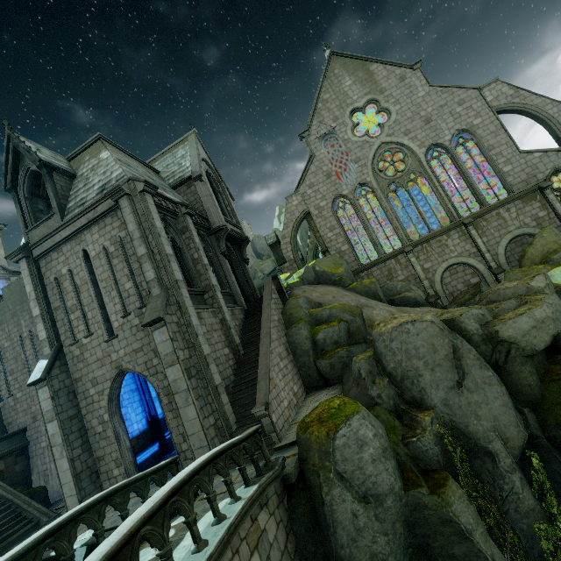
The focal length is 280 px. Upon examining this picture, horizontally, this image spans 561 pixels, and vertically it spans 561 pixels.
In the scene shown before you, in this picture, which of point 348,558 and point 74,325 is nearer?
point 348,558

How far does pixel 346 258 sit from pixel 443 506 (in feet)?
65.6

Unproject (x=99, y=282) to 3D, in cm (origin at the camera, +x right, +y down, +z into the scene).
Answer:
(-857, 10, 1328)

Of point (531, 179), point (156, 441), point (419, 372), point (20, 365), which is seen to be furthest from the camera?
point (531, 179)

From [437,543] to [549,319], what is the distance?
7.85 meters

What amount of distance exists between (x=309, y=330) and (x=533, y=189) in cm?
2102

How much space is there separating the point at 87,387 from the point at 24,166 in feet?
40.2

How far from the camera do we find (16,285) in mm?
19641

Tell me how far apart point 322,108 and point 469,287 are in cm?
2089

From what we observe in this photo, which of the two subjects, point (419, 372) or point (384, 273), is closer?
point (419, 372)

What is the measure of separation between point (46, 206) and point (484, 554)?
23478 millimetres

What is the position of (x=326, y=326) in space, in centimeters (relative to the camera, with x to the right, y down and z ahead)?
(255, 255, 1553)

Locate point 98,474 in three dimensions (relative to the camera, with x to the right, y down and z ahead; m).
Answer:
(-8.16, 8.71, 12.59)

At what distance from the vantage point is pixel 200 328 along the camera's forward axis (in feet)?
39.4

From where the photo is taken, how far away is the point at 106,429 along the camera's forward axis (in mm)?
12656

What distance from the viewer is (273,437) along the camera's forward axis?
32.6 feet

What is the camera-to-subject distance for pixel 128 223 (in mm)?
12406

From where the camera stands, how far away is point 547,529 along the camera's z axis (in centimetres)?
773

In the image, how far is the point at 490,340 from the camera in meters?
9.80

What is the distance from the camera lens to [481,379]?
30.0 feet

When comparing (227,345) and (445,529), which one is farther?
(227,345)

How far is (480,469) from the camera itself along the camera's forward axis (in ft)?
28.2

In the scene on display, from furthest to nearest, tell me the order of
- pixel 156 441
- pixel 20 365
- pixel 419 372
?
pixel 20 365
pixel 156 441
pixel 419 372
